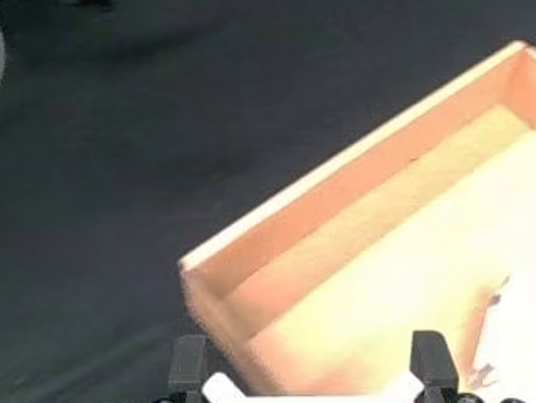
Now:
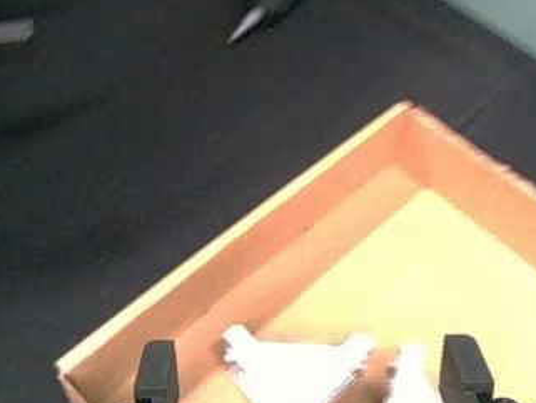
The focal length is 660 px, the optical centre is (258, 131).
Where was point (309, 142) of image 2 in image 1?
[417, 78]
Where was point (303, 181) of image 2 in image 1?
[416, 111]
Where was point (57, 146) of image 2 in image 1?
[174, 67]
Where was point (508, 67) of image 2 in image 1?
out of view
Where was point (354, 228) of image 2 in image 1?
[460, 163]
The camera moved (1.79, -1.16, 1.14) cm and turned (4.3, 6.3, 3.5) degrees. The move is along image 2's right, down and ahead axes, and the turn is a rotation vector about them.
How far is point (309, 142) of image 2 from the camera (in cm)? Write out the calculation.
Match in image 1: (417, 78)
Lens distortion: small
With the camera's turn undone = (417, 78) rotated by (-4.3, -6.3, -3.5) degrees = (340, 121)
Disparity in x = 340 - 309 = 31 px
Pixels from centre = 340 - 258 = 82 px
Depth = (focal length * move right - pixels from centre * move ahead) / disparity = (660 * 1.79 - 82 * 1.14) / 31 = (1181.4 - 93.48) / 31 = 1087.92 / 31 = 35.1 cm
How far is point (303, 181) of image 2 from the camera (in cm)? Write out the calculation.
Match in image 1: (416, 111)
Lens distortion: small
With the camera's turn undone = (416, 111) rotated by (-4.3, -6.3, -3.5) degrees = (341, 153)
Disparity in x = 341 - 303 = 38 px
Pixels from centre = 341 - 258 = 83 px
Depth = (focal length * move right - pixels from centre * move ahead) / disparity = (660 * 1.79 - 83 * 1.14) / 38 = (1181.4 - 94.62) / 38 = 1086.78 / 38 = 28.6 cm
